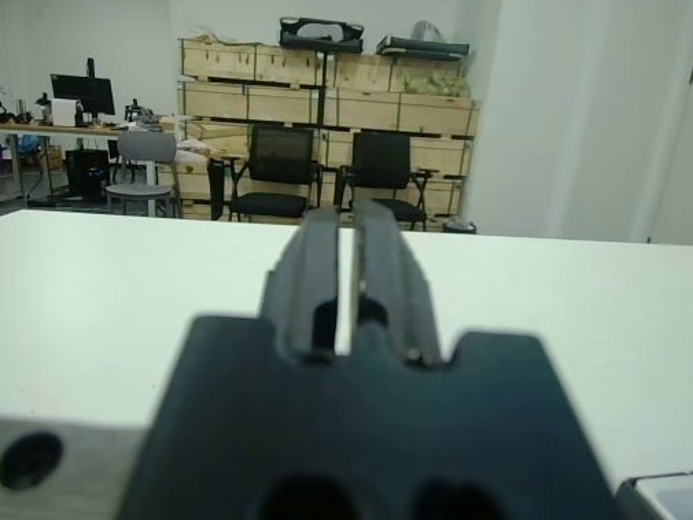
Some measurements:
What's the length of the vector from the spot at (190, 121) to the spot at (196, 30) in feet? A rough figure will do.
2

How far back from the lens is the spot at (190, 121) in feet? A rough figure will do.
10

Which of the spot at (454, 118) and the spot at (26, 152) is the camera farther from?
spot at (26, 152)

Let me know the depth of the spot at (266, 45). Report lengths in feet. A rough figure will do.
9

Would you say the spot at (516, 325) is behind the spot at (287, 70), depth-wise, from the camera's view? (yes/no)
No

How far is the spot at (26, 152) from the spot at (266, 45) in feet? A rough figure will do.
10

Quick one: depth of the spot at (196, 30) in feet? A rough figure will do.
10

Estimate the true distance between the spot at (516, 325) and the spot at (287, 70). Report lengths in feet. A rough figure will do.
9

